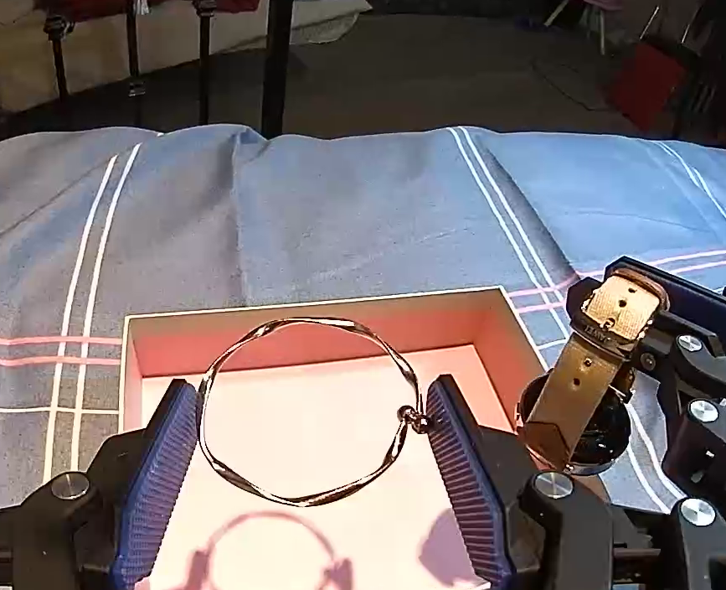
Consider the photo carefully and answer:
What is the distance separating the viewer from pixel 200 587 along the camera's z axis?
190 millimetres

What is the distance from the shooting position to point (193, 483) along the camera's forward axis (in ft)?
0.727

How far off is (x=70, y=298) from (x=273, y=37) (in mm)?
621

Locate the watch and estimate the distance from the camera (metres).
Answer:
[587,385], 0.125 metres

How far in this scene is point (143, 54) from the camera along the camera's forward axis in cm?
102.4

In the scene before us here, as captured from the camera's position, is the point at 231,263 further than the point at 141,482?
Yes

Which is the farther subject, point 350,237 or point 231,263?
point 350,237

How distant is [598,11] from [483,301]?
2.961m

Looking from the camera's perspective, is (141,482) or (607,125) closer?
(141,482)

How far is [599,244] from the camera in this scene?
388 millimetres

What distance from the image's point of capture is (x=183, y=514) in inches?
8.28

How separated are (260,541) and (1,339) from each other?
181 mm

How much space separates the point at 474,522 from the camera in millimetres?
83

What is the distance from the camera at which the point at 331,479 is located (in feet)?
0.780

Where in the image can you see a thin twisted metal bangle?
(307, 410)

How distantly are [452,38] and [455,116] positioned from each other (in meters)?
0.813

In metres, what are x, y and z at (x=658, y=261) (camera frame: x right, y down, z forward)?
(0.253, -0.024, 0.387)

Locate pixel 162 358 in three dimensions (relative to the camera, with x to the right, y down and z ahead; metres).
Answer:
(-0.101, 0.033, 0.246)

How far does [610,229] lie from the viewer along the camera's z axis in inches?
15.97
